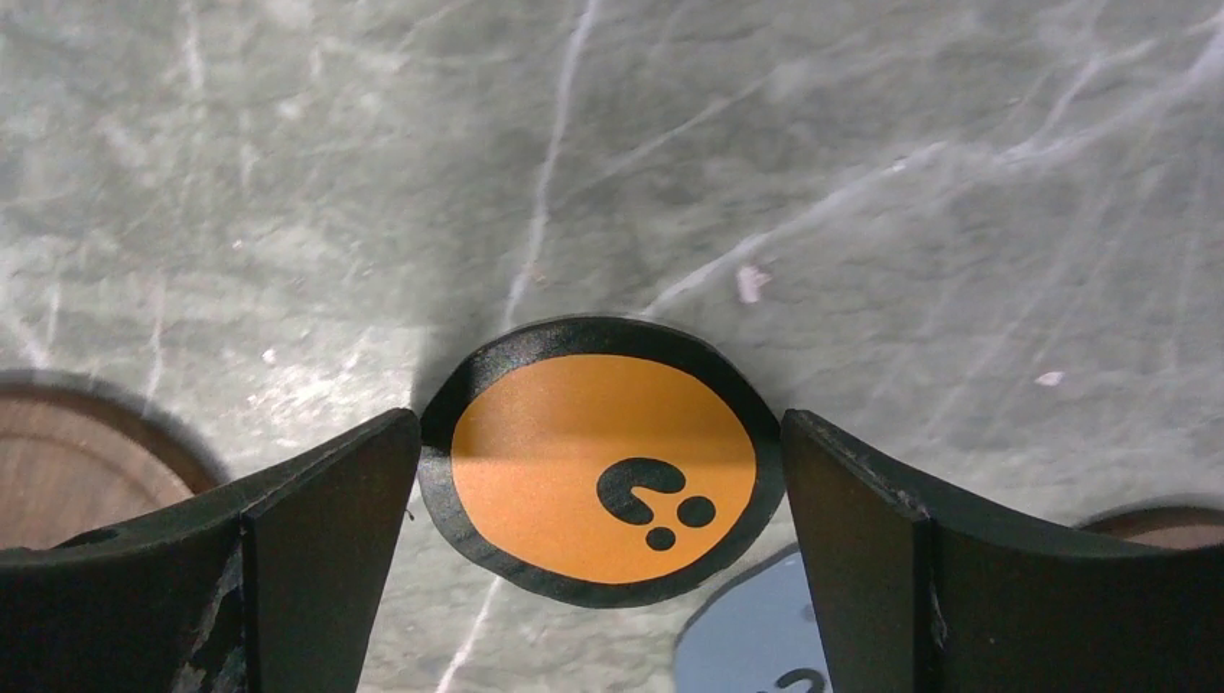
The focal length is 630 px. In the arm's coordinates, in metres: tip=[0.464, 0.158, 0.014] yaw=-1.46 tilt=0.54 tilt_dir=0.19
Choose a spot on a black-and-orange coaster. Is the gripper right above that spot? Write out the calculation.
Black-and-orange coaster: at (598, 433)
Going straight down, the gripper lands at: (600, 419)
Error right in the image ≈ -0.001 m
Error up in the image ≈ -0.004 m
Image right, in the arm's axes = (cos(yaw), sin(yaw)) = (cos(-1.46), sin(-1.46)) = (0.111, -0.994)
Image up, in the arm's axes = (-sin(yaw), cos(yaw)) = (0.994, 0.111)
Move = error right * image right + error up * image up = -0.001 * (0.111, -0.994) + (-0.004) * (0.994, 0.111) = (-0.004, 0.001) m
Target = tip + move = (0.464, 0.158) + (-0.004, 0.001) = (0.460, 0.159) m
Distance to move = sqrt((-0.004)^2 + 0.001^2) = 0.004 m
Lined up (within 0.02 m)? 0.004 < 0.02, so yes
